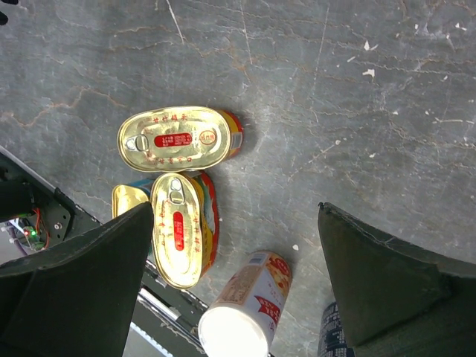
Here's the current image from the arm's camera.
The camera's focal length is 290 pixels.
Q1. If the half-hidden rectangular tin near 129,199 is the target, which direction of camera turn would correct the aim, left or right?
A1. left

Q2. If this photo were placed immediately to the left of another photo, would the half-hidden rectangular tin near 129,199 be closer to the join than to this photo's outer edge?
A2. no

